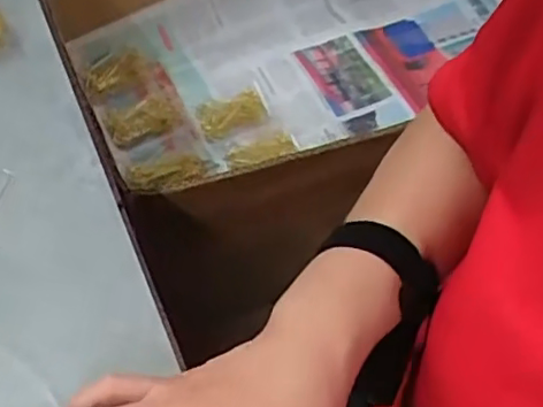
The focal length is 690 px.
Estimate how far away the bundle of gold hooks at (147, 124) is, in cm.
72.6
